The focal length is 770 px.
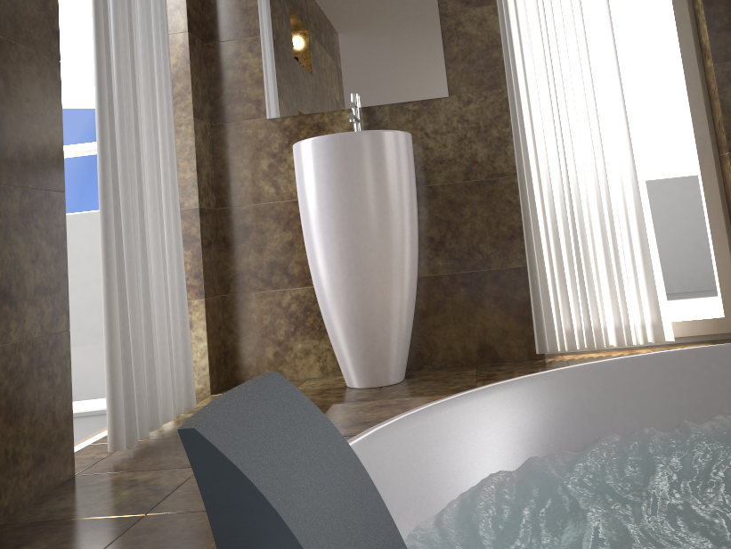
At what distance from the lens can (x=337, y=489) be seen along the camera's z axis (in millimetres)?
999

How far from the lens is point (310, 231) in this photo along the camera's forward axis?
2.82 metres

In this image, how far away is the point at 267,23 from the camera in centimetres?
316

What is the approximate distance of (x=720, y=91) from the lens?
2927 mm

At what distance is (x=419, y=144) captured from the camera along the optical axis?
10.2ft

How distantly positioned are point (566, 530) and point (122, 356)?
4.76ft

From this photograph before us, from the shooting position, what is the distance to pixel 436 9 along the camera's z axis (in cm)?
306

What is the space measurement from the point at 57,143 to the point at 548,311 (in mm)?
1867

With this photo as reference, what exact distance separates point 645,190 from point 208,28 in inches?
75.9

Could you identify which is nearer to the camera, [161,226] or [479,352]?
[161,226]

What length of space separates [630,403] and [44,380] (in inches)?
52.8

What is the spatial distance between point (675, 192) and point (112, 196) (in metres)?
4.37

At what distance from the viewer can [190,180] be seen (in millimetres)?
3041

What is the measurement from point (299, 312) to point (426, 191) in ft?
2.33

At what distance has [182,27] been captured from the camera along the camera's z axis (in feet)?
9.90

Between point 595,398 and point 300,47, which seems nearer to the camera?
point 595,398

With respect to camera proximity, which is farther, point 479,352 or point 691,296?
point 691,296

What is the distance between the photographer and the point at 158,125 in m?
2.60

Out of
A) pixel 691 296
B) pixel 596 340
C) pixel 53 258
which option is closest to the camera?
pixel 53 258

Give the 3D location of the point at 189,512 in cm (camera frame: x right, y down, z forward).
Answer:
(-36, 47, 168)

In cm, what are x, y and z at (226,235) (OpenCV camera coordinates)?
(-58, -16, 324)

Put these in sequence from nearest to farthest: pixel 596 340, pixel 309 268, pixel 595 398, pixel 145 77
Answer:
pixel 595 398 → pixel 145 77 → pixel 596 340 → pixel 309 268

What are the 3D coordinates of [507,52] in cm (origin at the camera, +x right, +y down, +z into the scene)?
(57, -89, 299)
